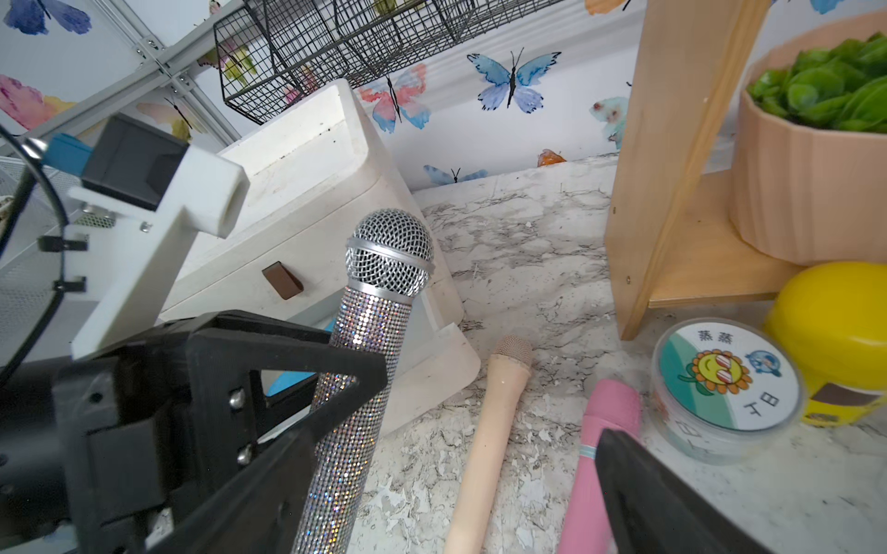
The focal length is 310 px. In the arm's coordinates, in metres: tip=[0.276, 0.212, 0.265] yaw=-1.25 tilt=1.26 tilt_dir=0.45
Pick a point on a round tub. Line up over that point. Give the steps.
Round tub: at (724, 379)
Going straight down, the gripper lands at: (559, 546)
Gap right in the image ≈ 0.143 m
Gap up in the image ≈ 0.076 m
Image right, in the arm's axes = (cos(yaw), sin(yaw)) = (cos(-1.25), sin(-1.25)) = (0.315, -0.949)
Image up, in the arm's axes = (-sin(yaw), cos(yaw)) = (0.949, 0.315)
Move = gap right * image right + gap up * image up = 0.143 * (0.315, -0.949) + 0.076 * (0.949, 0.315) = (0.117, -0.112) m
New position = tip + move = (0.276, 0.212) + (0.117, -0.112) = (0.393, 0.100) m
Distance to move = sqrt(0.117^2 + (-0.112)^2) = 0.162 m
Lined up before moving (within 0.02 m)? 0.162 >= 0.02, so no
